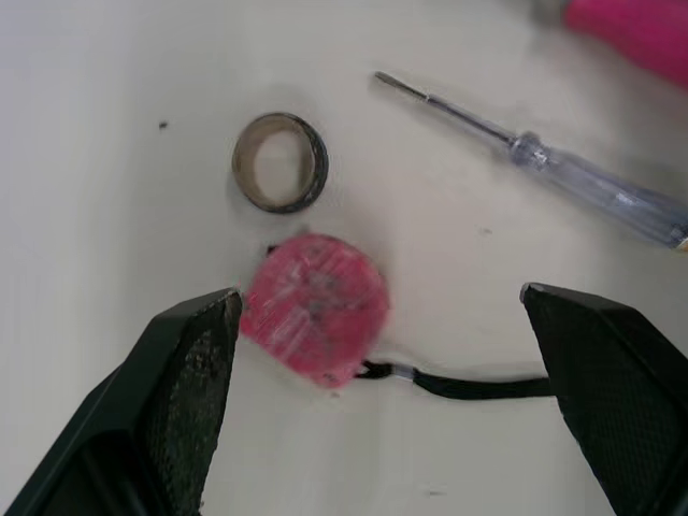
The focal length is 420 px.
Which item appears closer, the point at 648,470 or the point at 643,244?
the point at 648,470

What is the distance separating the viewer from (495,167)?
15.2 cm

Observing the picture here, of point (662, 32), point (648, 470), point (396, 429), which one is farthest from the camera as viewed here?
point (396, 429)

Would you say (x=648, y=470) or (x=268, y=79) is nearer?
(x=648, y=470)

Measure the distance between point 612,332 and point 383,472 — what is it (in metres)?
0.12

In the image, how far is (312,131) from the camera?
0.542 ft

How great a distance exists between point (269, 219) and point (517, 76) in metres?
0.11

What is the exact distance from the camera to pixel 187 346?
71 millimetres

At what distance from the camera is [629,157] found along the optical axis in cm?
14.0

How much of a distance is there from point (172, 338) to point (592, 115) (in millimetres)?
147

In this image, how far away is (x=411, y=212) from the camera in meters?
0.16

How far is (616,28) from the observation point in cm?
13.6

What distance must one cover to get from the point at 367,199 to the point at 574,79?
0.270ft

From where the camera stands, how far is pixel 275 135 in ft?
0.56

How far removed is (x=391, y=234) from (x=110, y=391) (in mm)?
118

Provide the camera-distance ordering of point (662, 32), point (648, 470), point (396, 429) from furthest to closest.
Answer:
point (396, 429) > point (662, 32) > point (648, 470)

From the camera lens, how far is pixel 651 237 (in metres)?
0.14

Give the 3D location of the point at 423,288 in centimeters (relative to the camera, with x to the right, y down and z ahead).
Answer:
(2.9, 1.1, 16.1)

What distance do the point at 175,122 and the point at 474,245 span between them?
13.5 centimetres

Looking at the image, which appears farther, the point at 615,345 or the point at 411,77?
the point at 411,77

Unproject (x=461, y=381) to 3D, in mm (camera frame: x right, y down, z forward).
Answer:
(43, 45, 157)

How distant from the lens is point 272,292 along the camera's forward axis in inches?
6.23

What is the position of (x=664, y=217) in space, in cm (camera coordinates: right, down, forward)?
(10.4, -1.4, 13.7)
